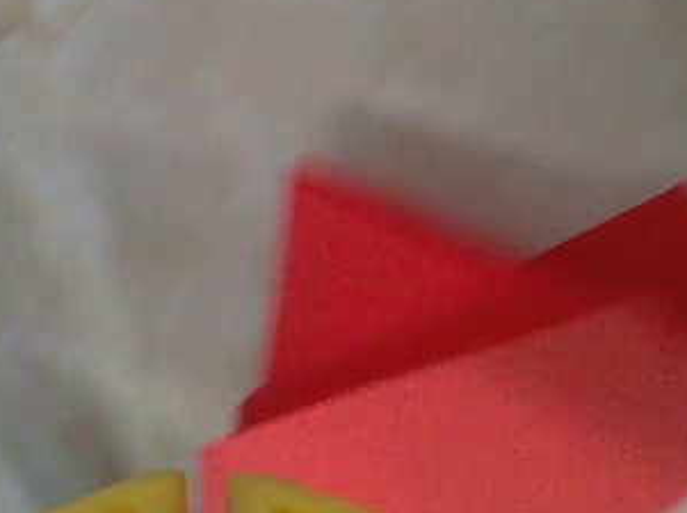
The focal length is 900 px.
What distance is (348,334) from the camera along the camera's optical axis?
0.497 ft

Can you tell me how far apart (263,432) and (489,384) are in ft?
0.144

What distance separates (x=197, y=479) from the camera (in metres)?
0.198

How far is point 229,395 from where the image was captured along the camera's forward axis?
185 millimetres

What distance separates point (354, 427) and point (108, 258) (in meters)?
0.078

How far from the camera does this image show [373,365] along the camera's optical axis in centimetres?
14.9

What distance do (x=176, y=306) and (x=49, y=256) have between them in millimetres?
46

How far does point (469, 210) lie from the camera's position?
141mm

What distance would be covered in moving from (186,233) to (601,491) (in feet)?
0.295

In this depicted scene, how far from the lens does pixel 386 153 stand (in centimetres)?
14.7

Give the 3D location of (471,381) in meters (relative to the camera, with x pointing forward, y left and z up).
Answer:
(0.138, -0.018, -0.018)

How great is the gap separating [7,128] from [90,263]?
4.2 cm

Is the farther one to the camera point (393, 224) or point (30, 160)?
point (30, 160)

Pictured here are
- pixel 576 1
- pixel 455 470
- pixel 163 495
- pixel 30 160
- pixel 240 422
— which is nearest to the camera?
pixel 163 495

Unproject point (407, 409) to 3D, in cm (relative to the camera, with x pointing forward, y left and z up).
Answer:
(14.4, -0.9, -2.3)

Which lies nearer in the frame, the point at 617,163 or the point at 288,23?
the point at 617,163

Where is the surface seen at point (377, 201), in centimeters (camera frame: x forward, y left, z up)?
(15.0, -0.5, 0.9)

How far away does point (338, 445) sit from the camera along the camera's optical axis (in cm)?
15.3

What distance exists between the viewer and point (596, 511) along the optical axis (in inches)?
5.32

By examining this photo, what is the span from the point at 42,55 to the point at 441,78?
104 millimetres

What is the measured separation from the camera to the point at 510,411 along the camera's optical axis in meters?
0.136

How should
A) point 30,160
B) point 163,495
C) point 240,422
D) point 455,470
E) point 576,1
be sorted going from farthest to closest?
point 30,160 > point 240,422 > point 455,470 > point 576,1 > point 163,495

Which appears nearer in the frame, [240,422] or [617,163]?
[617,163]
